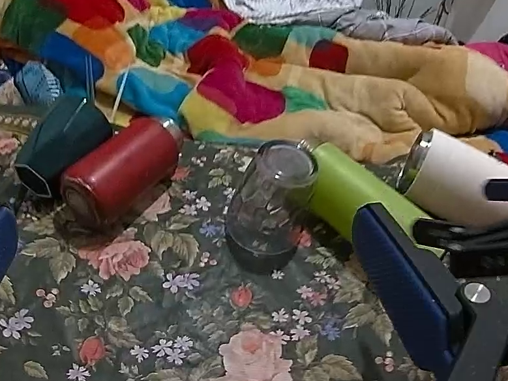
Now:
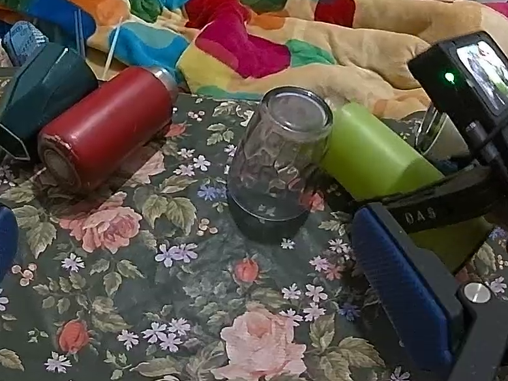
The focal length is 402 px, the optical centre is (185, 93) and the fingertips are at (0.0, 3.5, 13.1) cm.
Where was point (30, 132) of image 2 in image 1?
[53, 173]
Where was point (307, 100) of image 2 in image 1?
[296, 152]
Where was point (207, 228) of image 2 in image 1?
[208, 260]
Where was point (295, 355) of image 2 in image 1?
[282, 369]
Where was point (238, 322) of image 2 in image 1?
[233, 339]
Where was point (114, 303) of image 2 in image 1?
[127, 323]
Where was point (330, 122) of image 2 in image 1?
[316, 170]
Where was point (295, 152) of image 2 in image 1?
[285, 197]
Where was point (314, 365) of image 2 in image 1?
[299, 377]
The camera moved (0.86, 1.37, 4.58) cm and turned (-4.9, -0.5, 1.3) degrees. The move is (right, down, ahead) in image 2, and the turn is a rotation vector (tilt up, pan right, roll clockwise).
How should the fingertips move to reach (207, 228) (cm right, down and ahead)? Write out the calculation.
In image 1: (208, 260)
Lens distortion: too large to triangulate
Estimated depth ≈ 28.3 cm
Right of the camera ≈ 1.6 cm
Down from the camera ≈ 9.9 cm
From the fingertips = (right, down, depth) − fingertips = (1.6, 9.9, 28.3) − (0.0, 3.5, 13.1) = (1.6, 6.4, 15.2) cm
Would the fingertips close on that exact spot? no
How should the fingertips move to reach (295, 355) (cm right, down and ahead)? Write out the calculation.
In image 1: (282, 369)
Lens distortion: too large to triangulate
Estimated depth ≈ 20.7 cm
Right of the camera ≈ 6.9 cm
Down from the camera ≈ 16.6 cm
From the fingertips = (right, down, depth) − fingertips = (6.9, 16.6, 20.7) − (0.0, 3.5, 13.1) = (6.9, 13.1, 7.6) cm
Would the fingertips close on that exact spot? no
